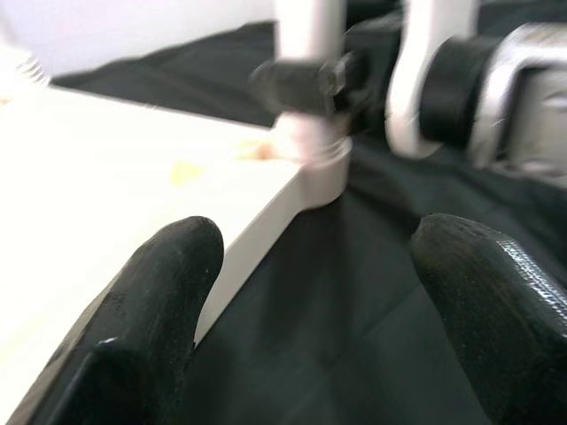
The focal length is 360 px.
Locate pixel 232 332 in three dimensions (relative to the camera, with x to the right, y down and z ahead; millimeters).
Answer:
(-27, 56, 171)

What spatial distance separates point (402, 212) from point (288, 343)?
0.379 ft

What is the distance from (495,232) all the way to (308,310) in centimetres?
11.5

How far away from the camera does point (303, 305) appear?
18.0 centimetres

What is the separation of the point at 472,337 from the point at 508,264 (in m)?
0.018

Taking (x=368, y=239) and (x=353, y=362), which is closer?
(x=353, y=362)

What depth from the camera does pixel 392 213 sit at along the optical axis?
0.758ft

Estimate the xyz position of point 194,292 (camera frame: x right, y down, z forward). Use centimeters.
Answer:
(-2.0, 1.7, 7.8)

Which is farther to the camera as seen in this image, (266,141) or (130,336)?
(266,141)

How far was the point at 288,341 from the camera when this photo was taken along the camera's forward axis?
165mm

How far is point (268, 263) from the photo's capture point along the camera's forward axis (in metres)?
0.204

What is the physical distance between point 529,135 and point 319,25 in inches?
4.01

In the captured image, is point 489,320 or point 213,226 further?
point 213,226

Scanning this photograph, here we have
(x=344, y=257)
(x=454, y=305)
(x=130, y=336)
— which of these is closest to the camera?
(x=130, y=336)

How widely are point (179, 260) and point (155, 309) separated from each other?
15 mm

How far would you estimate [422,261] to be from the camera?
3.74 inches

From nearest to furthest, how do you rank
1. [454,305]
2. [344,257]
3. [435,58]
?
1. [454,305]
2. [435,58]
3. [344,257]

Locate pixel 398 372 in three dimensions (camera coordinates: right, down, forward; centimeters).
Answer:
(4.4, 6.4, 14.6)

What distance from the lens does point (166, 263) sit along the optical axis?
0.241 feet

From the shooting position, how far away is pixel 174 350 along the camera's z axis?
0.067 meters

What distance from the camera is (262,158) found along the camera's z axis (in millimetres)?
224

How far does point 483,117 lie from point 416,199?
0.104 m

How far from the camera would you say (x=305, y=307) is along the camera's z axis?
0.179 metres
